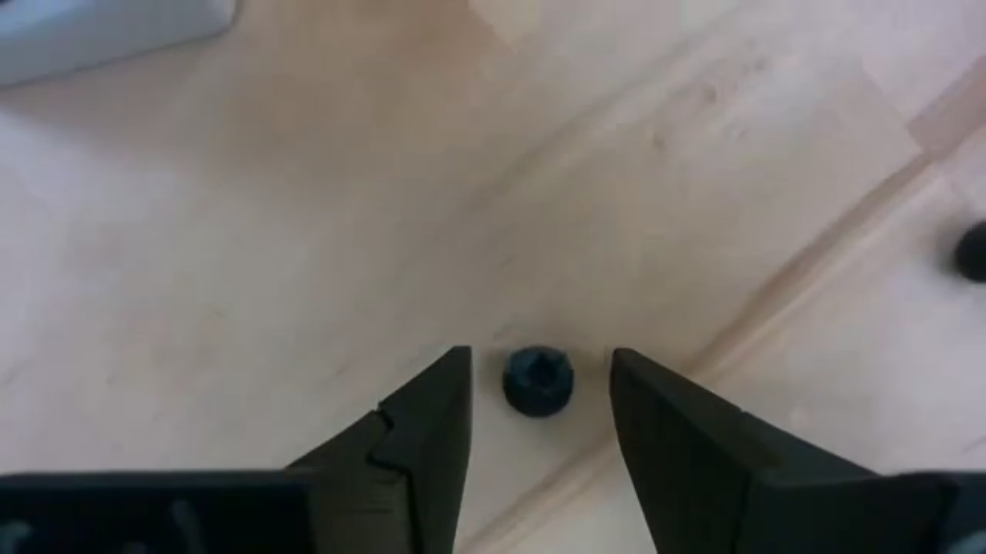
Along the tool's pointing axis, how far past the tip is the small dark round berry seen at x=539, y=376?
0.8 cm
